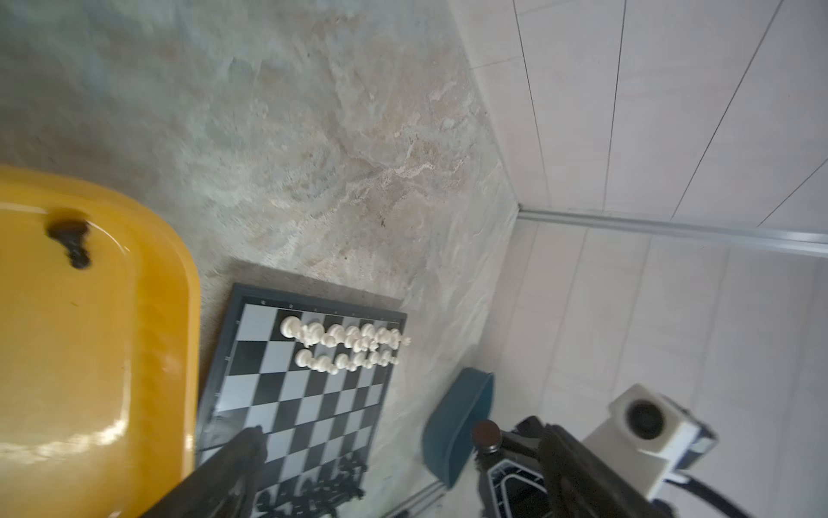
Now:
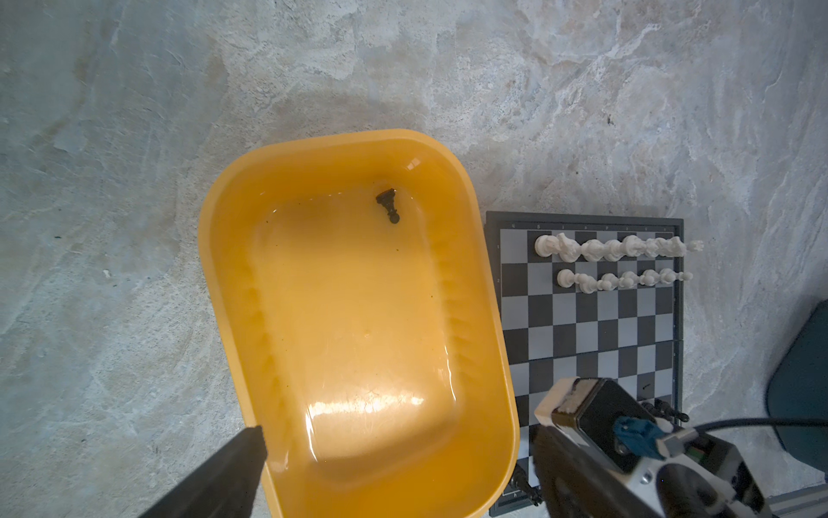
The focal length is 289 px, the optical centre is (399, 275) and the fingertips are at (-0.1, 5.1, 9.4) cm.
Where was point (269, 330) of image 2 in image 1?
out of view
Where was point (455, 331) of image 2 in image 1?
[146, 414]
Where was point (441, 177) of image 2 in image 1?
[149, 234]
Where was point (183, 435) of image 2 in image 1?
out of view
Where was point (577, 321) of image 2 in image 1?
[304, 395]
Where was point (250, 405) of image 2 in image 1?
out of view
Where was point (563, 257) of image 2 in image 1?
[305, 339]
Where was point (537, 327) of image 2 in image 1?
[261, 404]
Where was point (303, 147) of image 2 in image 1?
out of view
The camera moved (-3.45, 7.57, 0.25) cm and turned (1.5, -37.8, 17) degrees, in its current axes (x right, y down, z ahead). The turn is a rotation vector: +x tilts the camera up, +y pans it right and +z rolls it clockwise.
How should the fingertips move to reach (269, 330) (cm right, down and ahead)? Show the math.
Match in image 1: out of view, so can't triangulate
Depth ≈ 20.9 cm
Right of the camera ≈ -9.4 cm
Down from the camera ≈ 3.7 cm
Offset = (right, down, depth) - fingertips = (-9.4, 3.7, 20.9) - (-0.1, 5.1, 9.4) = (-9.3, -1.4, 11.5) cm
Is that point where the fingertips would close? no
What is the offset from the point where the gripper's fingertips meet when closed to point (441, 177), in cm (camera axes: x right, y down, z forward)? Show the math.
Match in image 1: (149, 234)
Lens distortion: small
Corrected for the turn = (149, 234) rotated by (-1.5, 37.8, -17) degrees = (382, 283)
Parallax in y = 283 - 177 = 106 px
Pixels from centre = 283 - 275 = 8 px
Depth = (focal length * move down - pixels from centre * move ahead) / parallax = (289 * 7.57 - 8 * 0.25) / 106 = (2187.73 - 2) / 106 = 2185.73 / 106 = 20.6 cm
Right of the camera ≈ 3.0 cm
Down from the camera ≈ -6.6 cm
Offset = (right, down, depth) - fingertips = (3.0, -6.6, 20.6) - (-0.1, 5.1, 9.4) = (3.1, -11.7, 11.2) cm
Is that point where the fingertips would close? no
